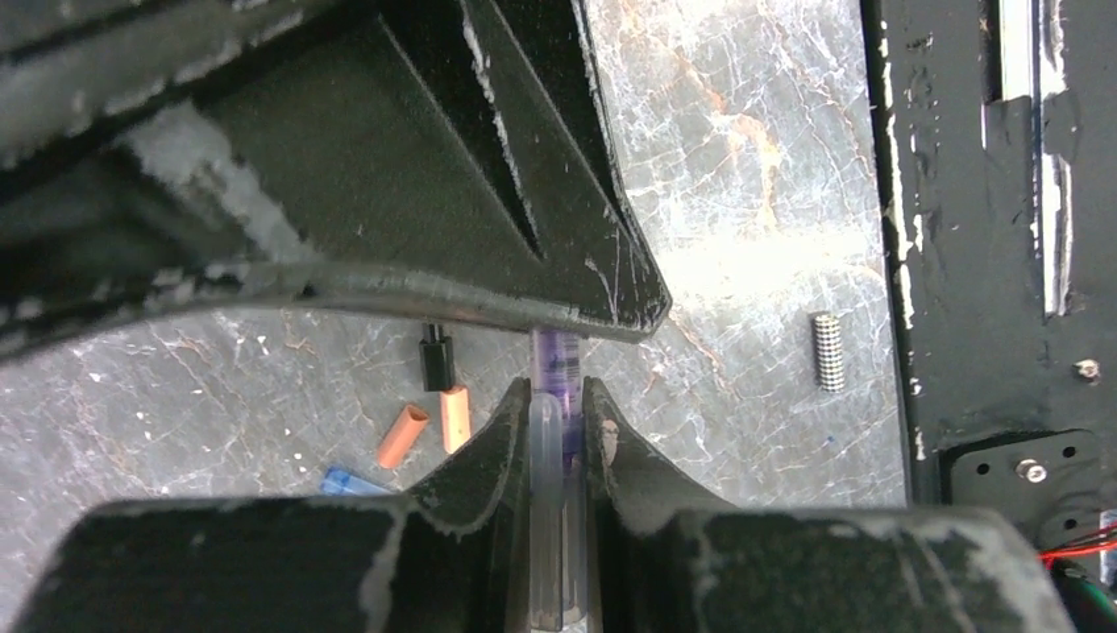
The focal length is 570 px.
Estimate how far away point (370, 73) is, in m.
0.076
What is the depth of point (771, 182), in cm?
24.5
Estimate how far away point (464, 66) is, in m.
0.079
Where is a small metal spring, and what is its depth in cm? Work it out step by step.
Location: (827, 326)
Edges: (825, 312), (831, 390)
Span in the image = √((831 - 825)² + (390 - 312)²) = 78 px
True span ≈ 3.6 cm
Distance from the camera = focal length · true span / span in the image = 570 · 3.6 / 78 = 26.3 cm
